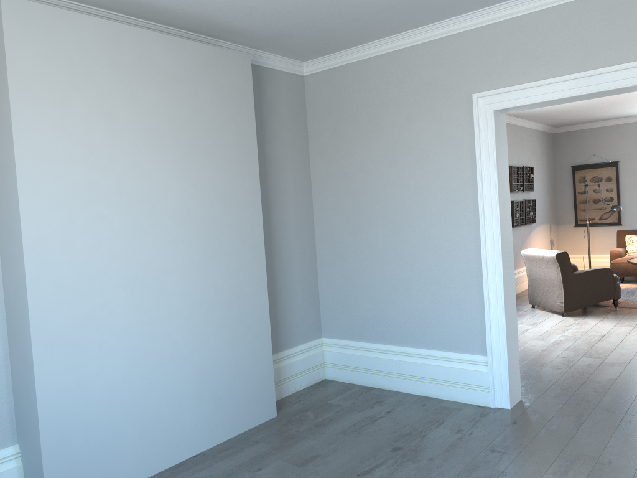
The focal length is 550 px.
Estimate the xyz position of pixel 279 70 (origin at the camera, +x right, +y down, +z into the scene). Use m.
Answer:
(-0.32, -1.36, 4.56)

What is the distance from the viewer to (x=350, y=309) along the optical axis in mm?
4666

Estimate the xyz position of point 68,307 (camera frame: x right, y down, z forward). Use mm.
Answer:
(-1291, 370, 2845)

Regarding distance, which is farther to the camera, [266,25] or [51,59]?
[266,25]

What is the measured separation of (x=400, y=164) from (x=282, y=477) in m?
2.38

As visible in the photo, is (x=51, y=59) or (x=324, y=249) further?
(x=324, y=249)

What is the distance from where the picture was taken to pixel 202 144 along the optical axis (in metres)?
3.56

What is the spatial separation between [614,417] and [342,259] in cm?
226

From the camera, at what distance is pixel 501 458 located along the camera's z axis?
3117 mm

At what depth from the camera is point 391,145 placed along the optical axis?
4.30m

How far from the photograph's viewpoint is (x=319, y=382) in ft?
15.6

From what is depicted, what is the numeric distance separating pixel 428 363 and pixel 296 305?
1.18 meters

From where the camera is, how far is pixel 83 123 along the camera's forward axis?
2.94 meters

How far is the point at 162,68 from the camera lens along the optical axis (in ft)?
10.9

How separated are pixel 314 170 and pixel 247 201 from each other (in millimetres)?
1109

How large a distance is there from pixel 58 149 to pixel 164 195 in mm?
669

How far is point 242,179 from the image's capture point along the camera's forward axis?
150 inches

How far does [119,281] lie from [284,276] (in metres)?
1.68

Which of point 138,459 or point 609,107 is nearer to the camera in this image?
point 138,459

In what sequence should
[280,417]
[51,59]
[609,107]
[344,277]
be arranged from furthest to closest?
1. [609,107]
2. [344,277]
3. [280,417]
4. [51,59]

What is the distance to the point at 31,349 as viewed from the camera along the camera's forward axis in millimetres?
2708

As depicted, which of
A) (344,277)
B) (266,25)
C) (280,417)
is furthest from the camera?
(344,277)

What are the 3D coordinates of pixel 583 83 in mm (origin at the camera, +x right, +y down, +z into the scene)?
(1629, -931, 3388)
